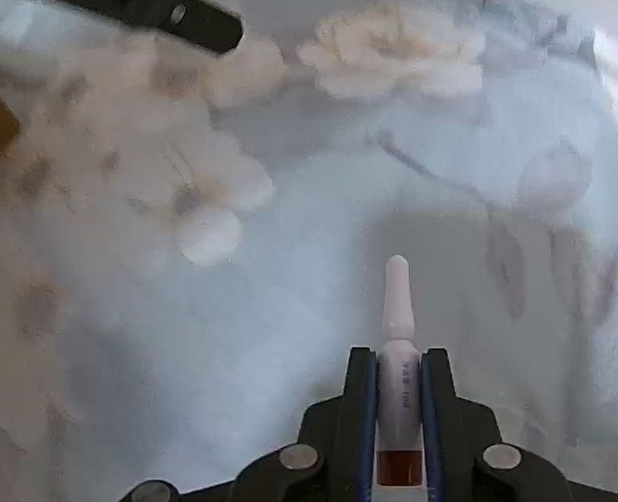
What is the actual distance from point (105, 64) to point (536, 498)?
0.309 metres

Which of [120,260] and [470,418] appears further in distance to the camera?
[120,260]

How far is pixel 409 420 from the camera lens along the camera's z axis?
0.106 metres

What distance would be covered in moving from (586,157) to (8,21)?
1.577 ft

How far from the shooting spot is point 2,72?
301mm

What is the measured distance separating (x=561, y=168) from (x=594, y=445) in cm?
11.6

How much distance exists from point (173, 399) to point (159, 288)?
0.148 feet

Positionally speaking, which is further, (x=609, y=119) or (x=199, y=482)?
(x=609, y=119)

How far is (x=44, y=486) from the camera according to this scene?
154mm

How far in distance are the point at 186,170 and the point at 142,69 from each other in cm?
9.5

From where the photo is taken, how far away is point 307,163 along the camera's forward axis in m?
0.202

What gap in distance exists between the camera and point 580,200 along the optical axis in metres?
0.171

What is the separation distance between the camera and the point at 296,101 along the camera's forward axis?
22.2 centimetres

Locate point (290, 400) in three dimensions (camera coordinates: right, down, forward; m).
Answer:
(-0.007, 0.050, 0.157)

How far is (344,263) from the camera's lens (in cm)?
17.7

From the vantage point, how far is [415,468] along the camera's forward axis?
10.3 centimetres

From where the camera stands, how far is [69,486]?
0.153 m

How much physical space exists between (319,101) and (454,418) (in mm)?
170

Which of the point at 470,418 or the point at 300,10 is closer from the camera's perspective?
the point at 470,418

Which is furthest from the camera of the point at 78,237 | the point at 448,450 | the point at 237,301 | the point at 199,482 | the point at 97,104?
the point at 97,104

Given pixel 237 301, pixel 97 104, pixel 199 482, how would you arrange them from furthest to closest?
1. pixel 97 104
2. pixel 237 301
3. pixel 199 482

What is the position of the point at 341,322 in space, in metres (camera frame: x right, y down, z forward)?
(0.011, 0.025, 0.167)

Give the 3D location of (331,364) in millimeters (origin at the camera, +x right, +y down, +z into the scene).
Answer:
(7, 39, 160)
